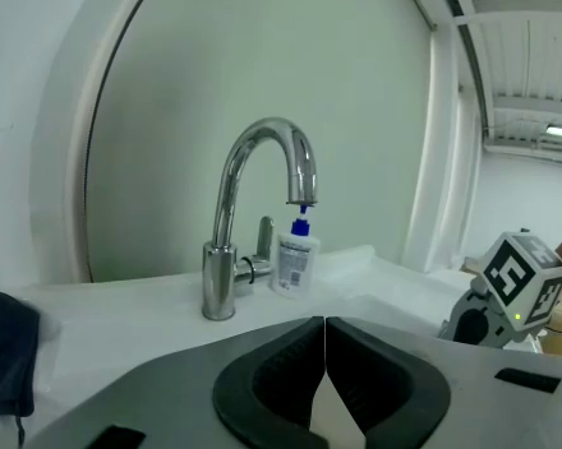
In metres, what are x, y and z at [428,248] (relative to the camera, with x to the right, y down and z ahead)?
(0.975, 0.164, 1.051)

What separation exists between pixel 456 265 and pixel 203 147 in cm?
246.9

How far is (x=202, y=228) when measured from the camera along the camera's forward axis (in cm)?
43.6

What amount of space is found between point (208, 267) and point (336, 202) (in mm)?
517

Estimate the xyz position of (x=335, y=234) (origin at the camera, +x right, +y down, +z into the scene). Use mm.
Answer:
(198, 36, 688)

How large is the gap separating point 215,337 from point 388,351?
0.778 ft

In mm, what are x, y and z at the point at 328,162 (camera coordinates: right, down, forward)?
(151, -203, 596)

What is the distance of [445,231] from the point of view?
163.0 centimetres

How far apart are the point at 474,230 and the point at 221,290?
13.614 ft

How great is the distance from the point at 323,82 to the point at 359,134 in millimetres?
241

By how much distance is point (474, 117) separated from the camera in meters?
1.35

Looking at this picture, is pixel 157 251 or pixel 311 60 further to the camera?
pixel 311 60

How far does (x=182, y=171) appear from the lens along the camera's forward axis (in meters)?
0.39

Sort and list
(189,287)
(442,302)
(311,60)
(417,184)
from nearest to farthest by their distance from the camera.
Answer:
1. (189,287)
2. (442,302)
3. (311,60)
4. (417,184)

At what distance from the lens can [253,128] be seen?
0.19m

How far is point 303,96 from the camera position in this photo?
0.49 meters

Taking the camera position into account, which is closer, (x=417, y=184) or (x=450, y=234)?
(x=417, y=184)

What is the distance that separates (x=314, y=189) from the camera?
0.478 feet

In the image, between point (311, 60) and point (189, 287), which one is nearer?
point (189, 287)

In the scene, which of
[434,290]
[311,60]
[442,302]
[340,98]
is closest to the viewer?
[442,302]

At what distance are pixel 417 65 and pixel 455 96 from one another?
41.7cm

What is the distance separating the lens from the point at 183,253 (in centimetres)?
42.3

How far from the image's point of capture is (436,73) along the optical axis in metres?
0.90
